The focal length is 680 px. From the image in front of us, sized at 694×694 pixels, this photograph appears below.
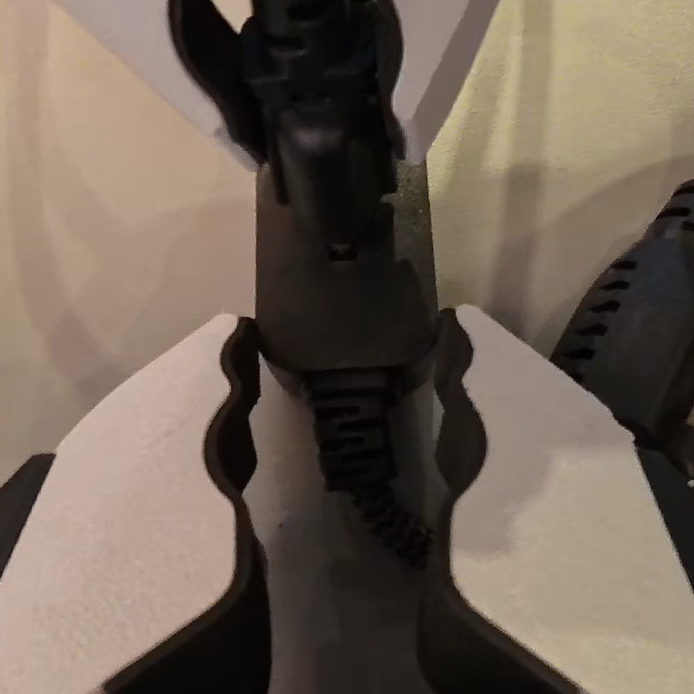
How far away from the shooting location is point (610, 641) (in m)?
0.066

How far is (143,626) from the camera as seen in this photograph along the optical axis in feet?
0.221

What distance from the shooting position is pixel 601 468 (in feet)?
0.289

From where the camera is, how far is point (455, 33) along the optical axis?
3.80 inches

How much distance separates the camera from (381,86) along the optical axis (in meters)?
0.109
